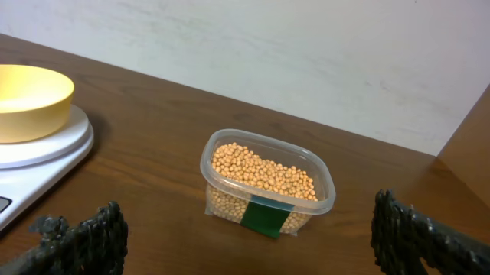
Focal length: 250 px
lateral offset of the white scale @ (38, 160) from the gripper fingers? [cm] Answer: About 21.8 cm left.
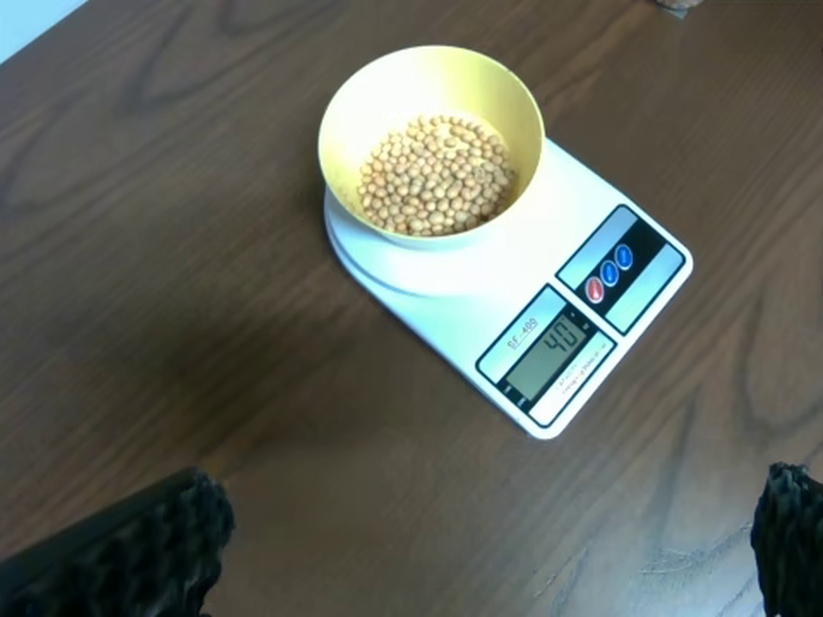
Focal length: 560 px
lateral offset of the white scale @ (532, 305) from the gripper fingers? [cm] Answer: About 2.2 cm right.
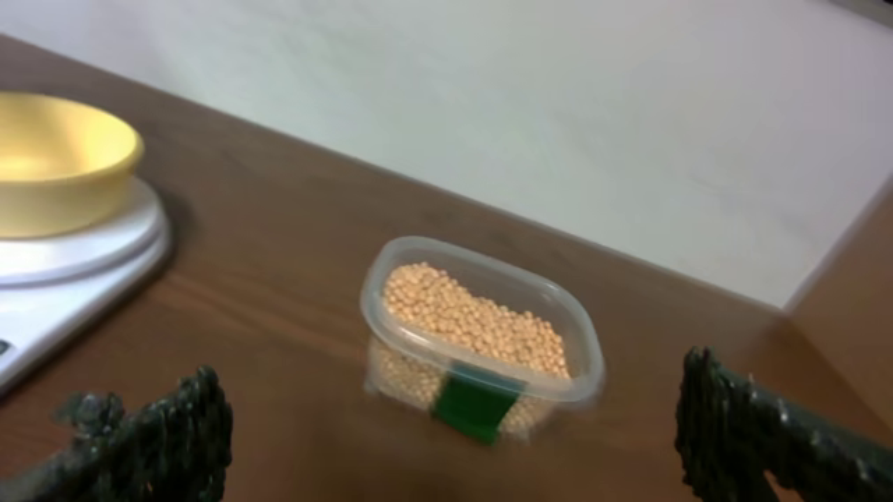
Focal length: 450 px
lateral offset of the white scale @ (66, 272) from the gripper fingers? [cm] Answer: About 21.7 cm left.
